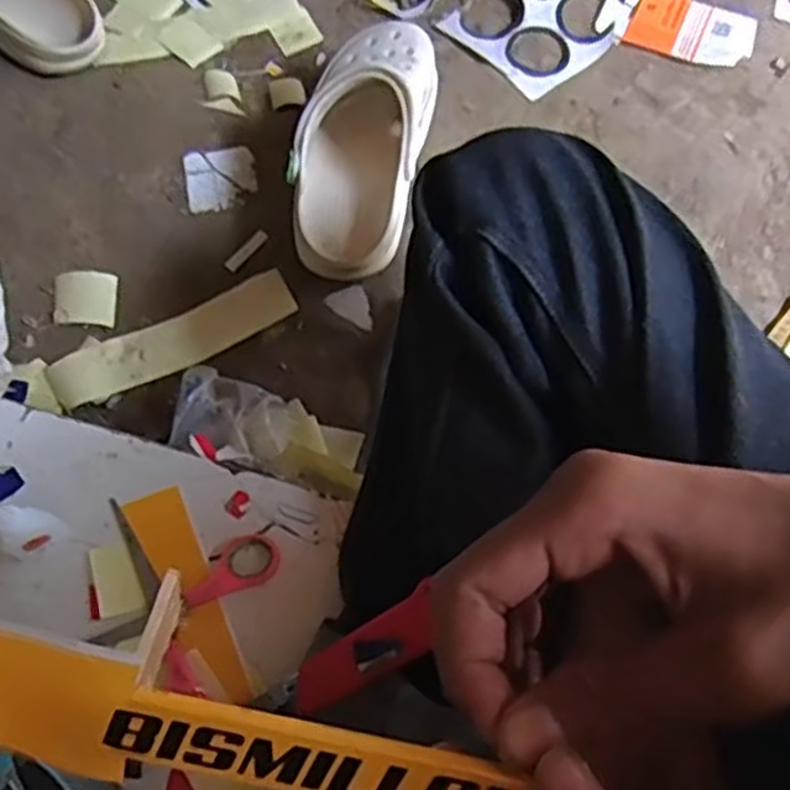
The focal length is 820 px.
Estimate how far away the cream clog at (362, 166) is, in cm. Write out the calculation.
Opposite edges: (391, 20), (323, 279)
True size ≈ 21.5 cm
Size in pixels = sqrt((391 - 323)^2 + (279 - 20)^2) = 268 px
Distance = focal length * true size / size in pixels = 820 * 21.5 / 268 = 65.8 cm
